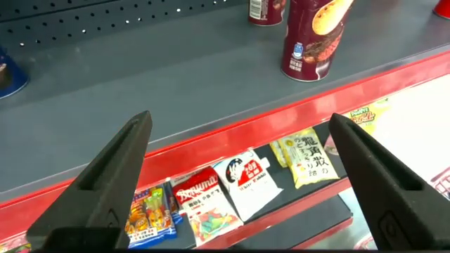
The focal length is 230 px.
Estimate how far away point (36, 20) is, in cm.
37.0
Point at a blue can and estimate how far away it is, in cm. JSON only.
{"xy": [13, 76], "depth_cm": 31.4}
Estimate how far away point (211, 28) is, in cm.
41.9
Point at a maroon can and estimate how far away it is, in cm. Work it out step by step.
Position in the image: (318, 16)
Edges: (286, 34), (339, 42)
Size in pixels = sqrt((339 - 286)^2 + (42 - 34)^2) = 54 px
Real size ≈ 6.1 cm
Depth = focal length * real size / size in pixels = 230 * 6.1 / 54 = 26.0 cm
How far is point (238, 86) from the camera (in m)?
0.304
